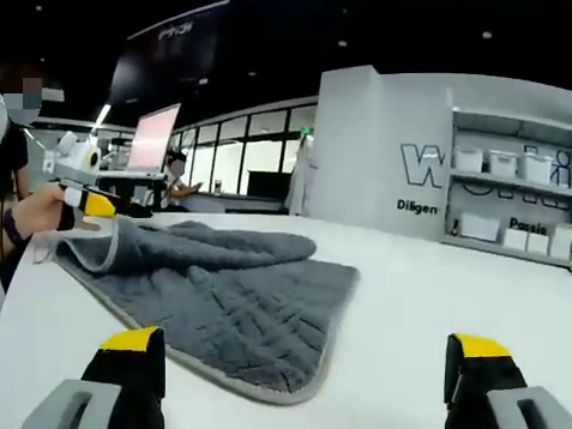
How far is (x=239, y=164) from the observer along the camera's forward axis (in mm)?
4895

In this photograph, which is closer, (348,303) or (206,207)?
(348,303)

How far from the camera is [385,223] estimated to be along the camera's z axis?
2640mm

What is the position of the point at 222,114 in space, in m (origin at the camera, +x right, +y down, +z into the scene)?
(-1.438, -2.244, 5.269)

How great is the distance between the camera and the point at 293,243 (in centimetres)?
40.5

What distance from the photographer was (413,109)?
2.45 m

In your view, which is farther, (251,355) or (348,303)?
(348,303)

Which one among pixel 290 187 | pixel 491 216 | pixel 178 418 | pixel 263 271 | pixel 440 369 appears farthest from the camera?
pixel 290 187

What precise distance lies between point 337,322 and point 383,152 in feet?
9.13

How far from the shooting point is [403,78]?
2485 millimetres

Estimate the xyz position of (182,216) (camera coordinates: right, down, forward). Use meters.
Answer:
(-0.345, 0.005, 0.801)

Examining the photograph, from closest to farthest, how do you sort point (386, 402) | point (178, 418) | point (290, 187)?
point (178, 418)
point (386, 402)
point (290, 187)

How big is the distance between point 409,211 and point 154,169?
8.071 feet

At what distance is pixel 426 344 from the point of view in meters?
0.18

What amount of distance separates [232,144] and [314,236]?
4763 millimetres

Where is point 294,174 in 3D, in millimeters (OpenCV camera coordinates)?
(94, -455, 2859)

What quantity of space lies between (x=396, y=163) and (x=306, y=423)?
283.6 centimetres

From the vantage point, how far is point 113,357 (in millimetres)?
65

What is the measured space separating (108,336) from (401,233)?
9.053ft

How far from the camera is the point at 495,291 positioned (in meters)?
0.31

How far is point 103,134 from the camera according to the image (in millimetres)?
5076

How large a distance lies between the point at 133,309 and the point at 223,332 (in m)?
0.08

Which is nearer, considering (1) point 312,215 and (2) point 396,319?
(2) point 396,319
